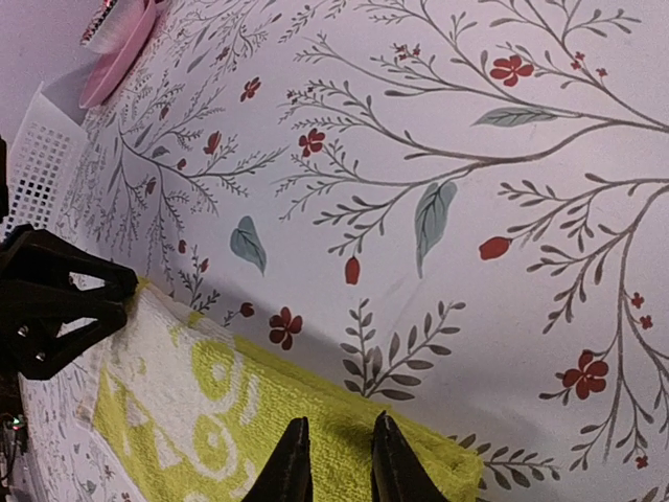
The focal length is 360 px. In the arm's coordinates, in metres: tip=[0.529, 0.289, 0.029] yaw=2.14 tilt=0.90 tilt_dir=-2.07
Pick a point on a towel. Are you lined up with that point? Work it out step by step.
Towel: pixel (191, 405)
Spot straight below the gripper: (348, 428)
Offset right in the picture ≈ -0.080 m
Offset up in the picture ≈ -0.001 m
Picture right, in the arm's axes = (cos(yaw), sin(yaw)) = (cos(2.14), sin(2.14)) = (-0.539, 0.842)
Picture up, in the arm's axes = (-sin(yaw), cos(yaw)) = (-0.842, -0.539)
Move = offset right × picture right + offset up × picture up = -0.080 × (-0.539, 0.842) + (-0.001) × (-0.842, -0.539) = (0.044, -0.067) m
Goal = tip + move = (0.529, 0.289) + (0.044, -0.067) = (0.573, 0.222) m
Length of the move = √(0.044² + (-0.067)²) = 0.080 m
Lined up (within 0.02 m)? 0.080 ≥ 0.02, so no
